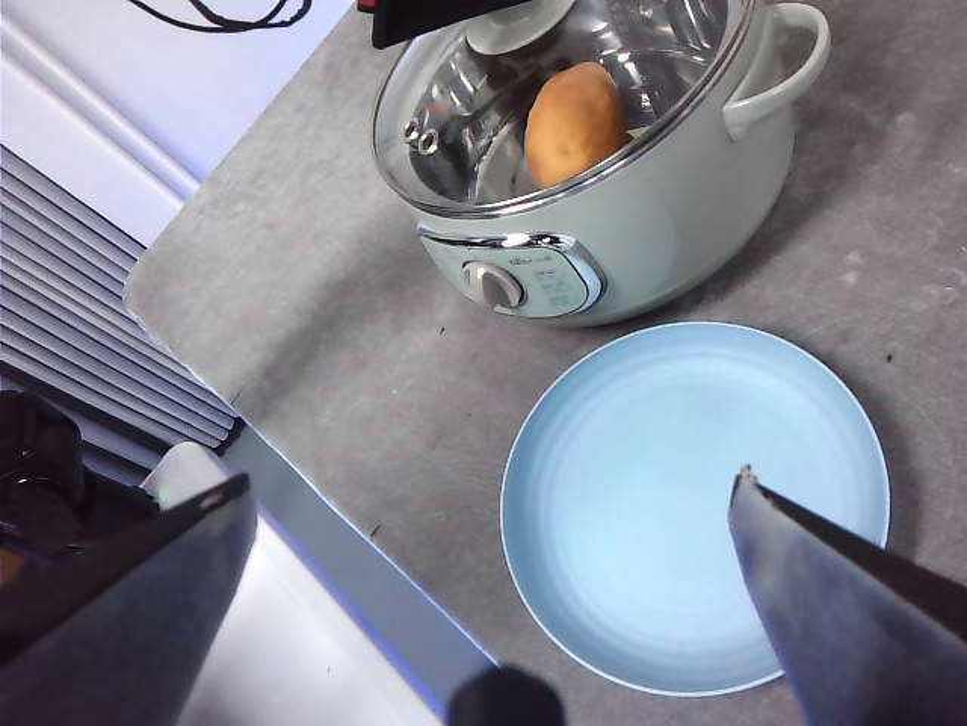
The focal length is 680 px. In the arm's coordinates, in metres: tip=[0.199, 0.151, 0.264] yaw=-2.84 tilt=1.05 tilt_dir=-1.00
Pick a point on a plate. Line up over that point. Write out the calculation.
Plate: at (629, 452)
Going straight down, the gripper lands at: (706, 699)
Offset right in the image ≈ -0.023 m
Offset up in the image ≈ 0.134 m
Image right, in the arm's axes = (cos(yaw), sin(yaw)) = (cos(-2.84), sin(-2.84)) = (-0.955, -0.297)
Image up, in the arm's axes = (-sin(yaw), cos(yaw)) = (0.297, -0.955)
Move = offset right × image right + offset up × image up = -0.023 × (-0.955, -0.297) + 0.134 × (0.297, -0.955) = (0.062, -0.121) m
Goal = tip + move = (0.199, 0.151) + (0.062, -0.121) = (0.261, 0.030) m
Distance to move = √(0.062² + (-0.121)²) = 0.136 m
Lined up already (within 0.02 m)? 0.136 ≥ 0.02, so no
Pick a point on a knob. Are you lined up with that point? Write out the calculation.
Knob: at (491, 286)
Going straight down, the gripper lands at: (706, 699)
Offset right in the image ≈ -0.074 m
Offset up in the image ≈ 0.212 m
Image right, in the arm's axes = (cos(yaw), sin(yaw)) = (cos(-2.84), sin(-2.84)) = (-0.955, -0.297)
Image up, in the arm's axes = (-sin(yaw), cos(yaw)) = (0.297, -0.955)
Move = offset right × image right + offset up × image up = -0.074 × (-0.955, -0.297) + 0.212 × (0.297, -0.955) = (0.134, -0.180) m
Goal = tip + move = (0.199, 0.151) + (0.134, -0.180) = (0.333, -0.029) m
Distance to move = √(0.134² + (-0.180)²) = 0.224 m
Lined up (within 0.02 m)? 0.224 ≥ 0.02, so no
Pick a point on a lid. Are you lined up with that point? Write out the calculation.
Lid: at (455, 105)
Going straight down, the gripper lands at: (706, 699)
Offset right in the image ≈ -0.089 m
Offset up in the image ≈ 0.359 m
Image right, in the arm's axes = (cos(yaw), sin(yaw)) = (cos(-2.84), sin(-2.84)) = (-0.955, -0.297)
Image up, in the arm's axes = (-sin(yaw), cos(yaw)) = (0.297, -0.955)
Move = offset right × image right + offset up × image up = -0.089 × (-0.955, -0.297) + 0.359 × (0.297, -0.955) = (0.192, -0.316) m
Goal = tip + move = (0.199, 0.151) + (0.192, -0.316) = (0.391, -0.165) m
Distance to move = √(0.192² + (-0.316)²) = 0.370 m
Lined up (within 0.02 m)? 0.370 ≥ 0.02, so no
